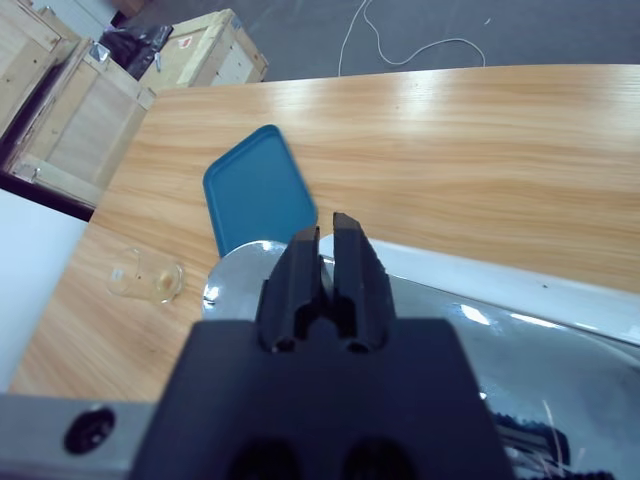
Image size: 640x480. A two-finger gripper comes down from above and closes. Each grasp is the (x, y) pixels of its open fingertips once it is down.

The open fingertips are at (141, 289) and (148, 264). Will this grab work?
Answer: No

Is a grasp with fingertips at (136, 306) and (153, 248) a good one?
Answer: Yes

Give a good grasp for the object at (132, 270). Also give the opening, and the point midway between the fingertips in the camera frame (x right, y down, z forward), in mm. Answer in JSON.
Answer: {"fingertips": [[139, 305], [151, 249]], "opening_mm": 88, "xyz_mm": [-278, 35, 453]}

